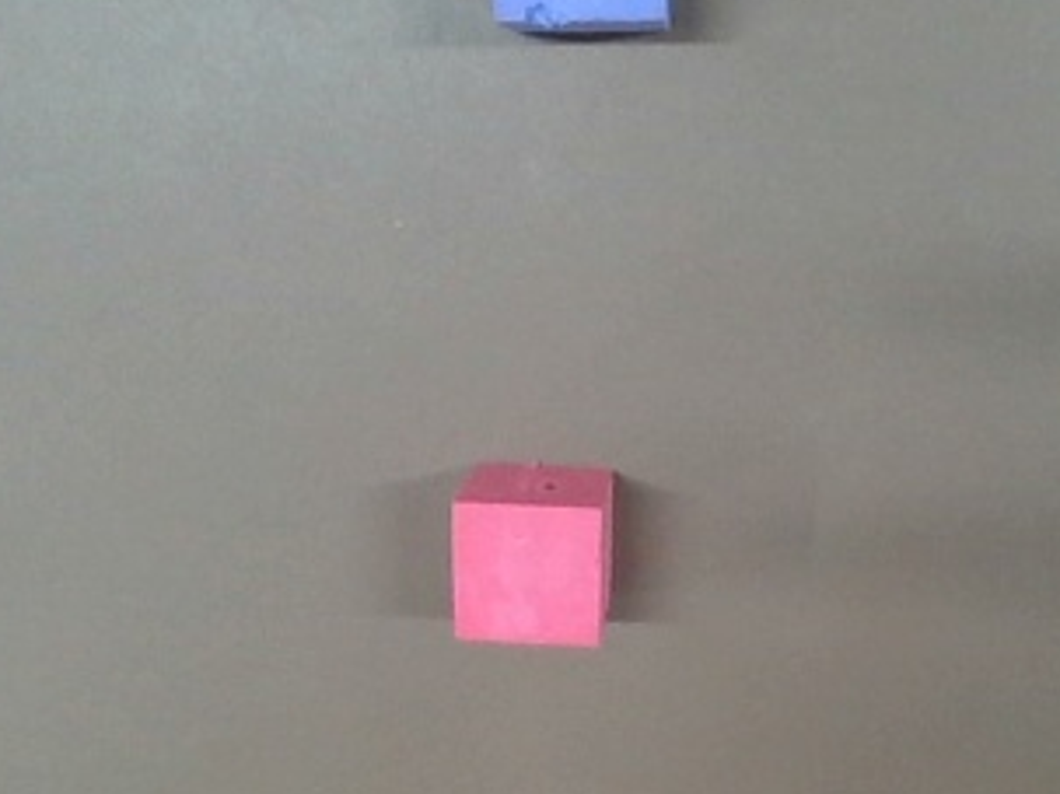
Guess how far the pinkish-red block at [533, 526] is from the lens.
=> Depth: 0.537 m.
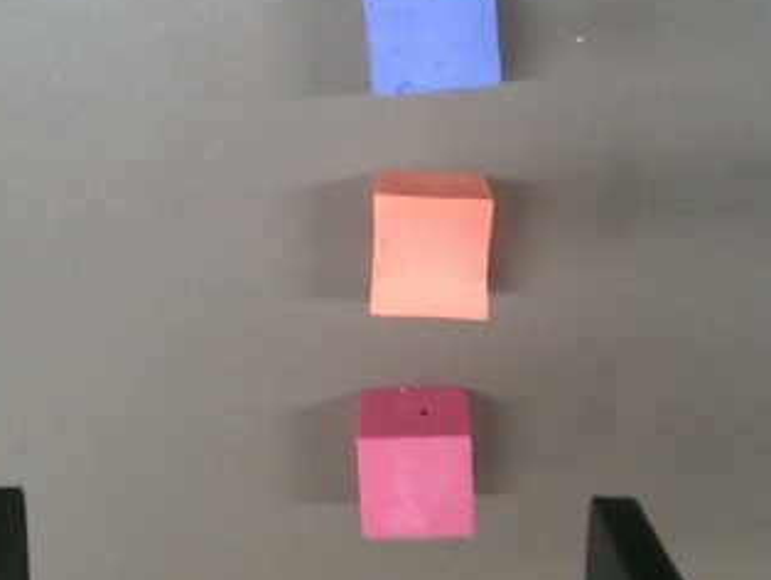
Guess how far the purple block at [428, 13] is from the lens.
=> Depth: 0.445 m.
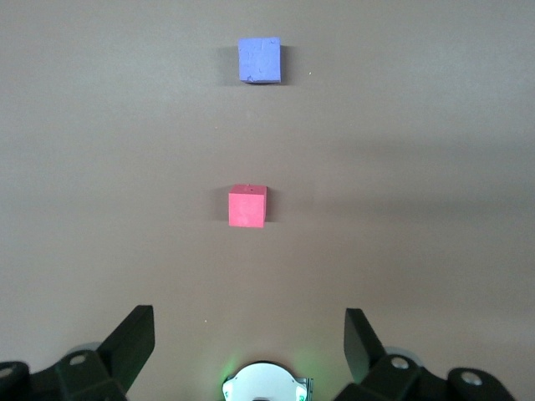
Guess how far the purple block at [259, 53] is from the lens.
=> Depth: 0.475 m.
